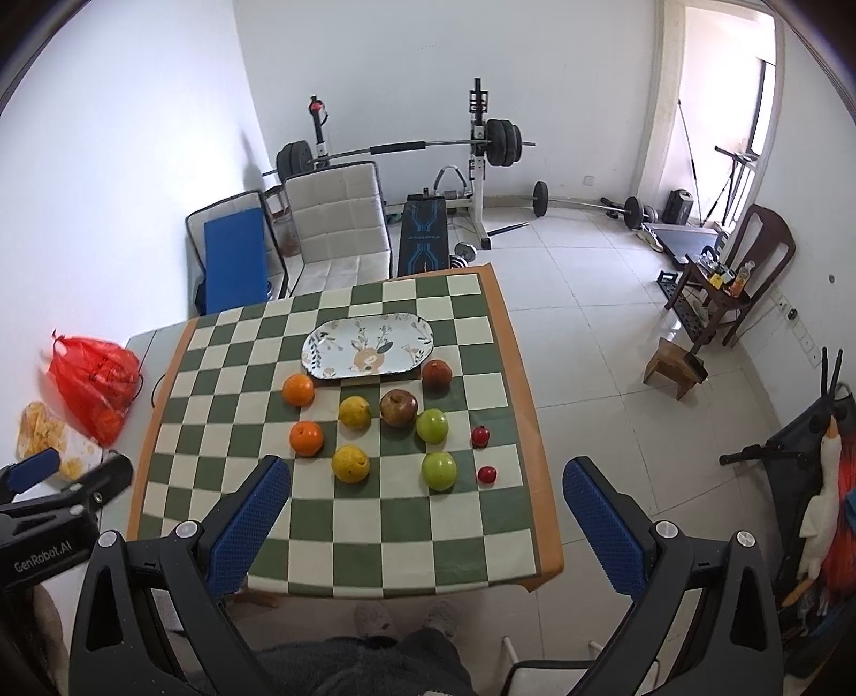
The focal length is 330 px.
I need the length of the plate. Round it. 27 cm
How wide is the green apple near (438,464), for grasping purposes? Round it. 5 cm
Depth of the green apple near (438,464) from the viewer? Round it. 48 cm
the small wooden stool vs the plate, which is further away the small wooden stool
